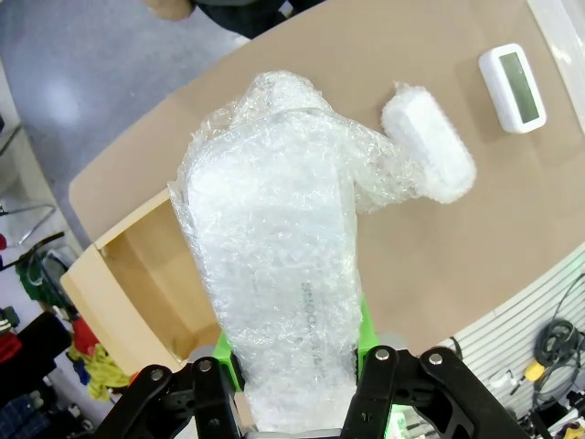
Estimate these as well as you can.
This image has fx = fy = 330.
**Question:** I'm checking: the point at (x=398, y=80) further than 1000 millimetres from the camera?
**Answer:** no

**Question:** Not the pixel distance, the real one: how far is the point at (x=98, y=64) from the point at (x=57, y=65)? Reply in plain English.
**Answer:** The vector from the point at (x=98, y=64) to the point at (x=57, y=65) has a length of 306 millimetres.

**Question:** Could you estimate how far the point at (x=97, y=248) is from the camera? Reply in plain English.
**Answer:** Along the camera's viewing axis, the point at (x=97, y=248) is 435 millimetres out.

